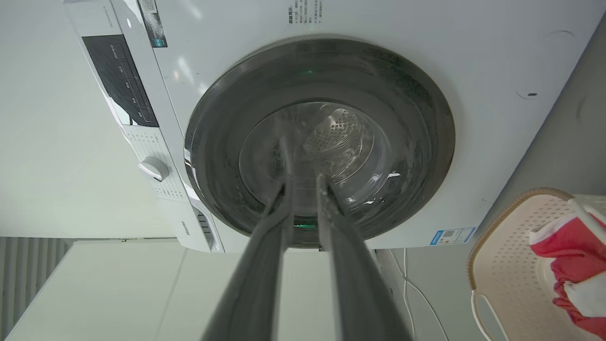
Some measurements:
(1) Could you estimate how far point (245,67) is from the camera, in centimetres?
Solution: 34.7 cm
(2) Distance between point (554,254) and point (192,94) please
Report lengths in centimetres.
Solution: 71.7 cm
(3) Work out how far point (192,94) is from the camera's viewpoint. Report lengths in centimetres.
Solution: 41.0 cm
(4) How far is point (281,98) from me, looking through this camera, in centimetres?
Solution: 36.7 cm
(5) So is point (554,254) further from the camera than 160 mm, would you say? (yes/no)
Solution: yes
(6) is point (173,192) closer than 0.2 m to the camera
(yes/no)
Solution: no
